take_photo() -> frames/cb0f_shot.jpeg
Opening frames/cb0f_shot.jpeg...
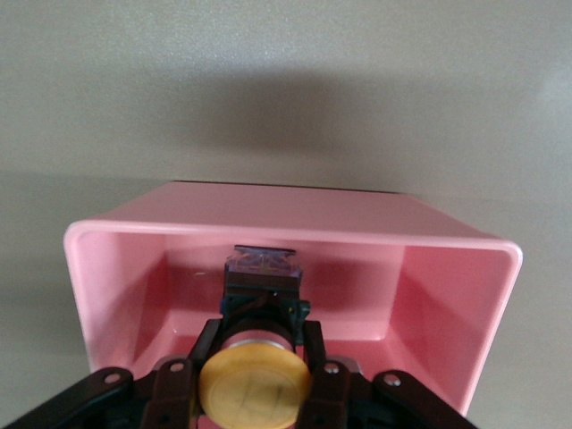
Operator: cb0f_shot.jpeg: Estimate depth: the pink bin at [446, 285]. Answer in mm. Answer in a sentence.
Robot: It's roughly 154mm from the lens.
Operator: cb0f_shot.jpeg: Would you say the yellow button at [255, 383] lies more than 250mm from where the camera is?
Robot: No.
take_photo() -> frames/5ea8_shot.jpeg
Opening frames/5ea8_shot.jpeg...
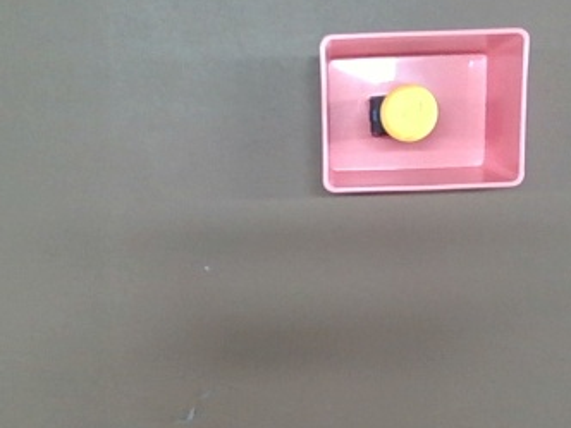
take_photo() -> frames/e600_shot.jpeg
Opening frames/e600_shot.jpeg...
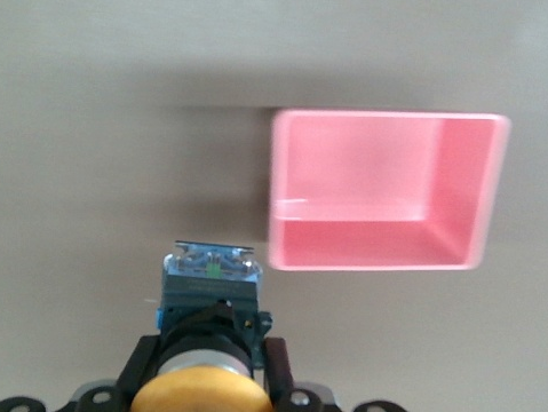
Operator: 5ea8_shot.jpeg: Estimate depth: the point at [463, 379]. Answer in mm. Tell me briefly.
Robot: About 576mm from the camera.
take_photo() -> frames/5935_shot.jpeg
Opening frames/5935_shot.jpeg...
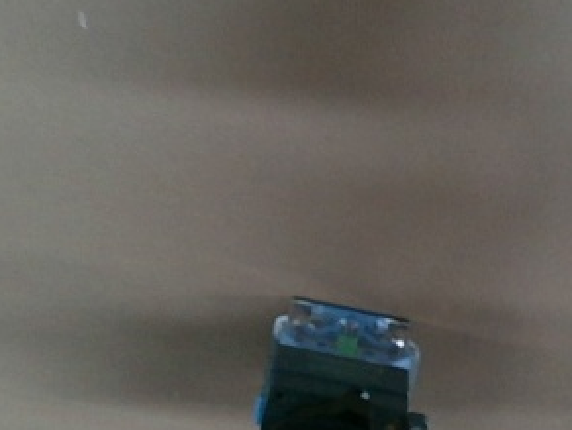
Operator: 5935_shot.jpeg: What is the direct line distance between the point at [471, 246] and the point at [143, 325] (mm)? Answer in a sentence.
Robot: It's about 92mm.
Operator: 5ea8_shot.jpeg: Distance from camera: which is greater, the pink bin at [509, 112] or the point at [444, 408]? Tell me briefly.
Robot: Looks like the point at [444, 408].
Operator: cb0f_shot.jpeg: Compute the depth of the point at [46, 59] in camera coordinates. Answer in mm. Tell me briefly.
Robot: 150mm, roughly.
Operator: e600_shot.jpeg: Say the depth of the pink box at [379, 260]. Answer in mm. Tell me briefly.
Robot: Roughly 321mm.
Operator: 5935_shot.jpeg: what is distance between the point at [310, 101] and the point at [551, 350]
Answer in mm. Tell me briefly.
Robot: Around 93mm, point to point.
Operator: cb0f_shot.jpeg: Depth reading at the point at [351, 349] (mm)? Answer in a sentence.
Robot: The camera is 206mm from the point at [351, 349].
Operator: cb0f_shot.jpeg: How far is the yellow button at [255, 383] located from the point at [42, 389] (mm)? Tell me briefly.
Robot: Approximately 187mm.
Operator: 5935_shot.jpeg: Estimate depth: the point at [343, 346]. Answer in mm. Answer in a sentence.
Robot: It's 187mm away.
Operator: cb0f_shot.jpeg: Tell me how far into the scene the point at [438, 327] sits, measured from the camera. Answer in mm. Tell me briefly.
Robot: 159mm from the camera.
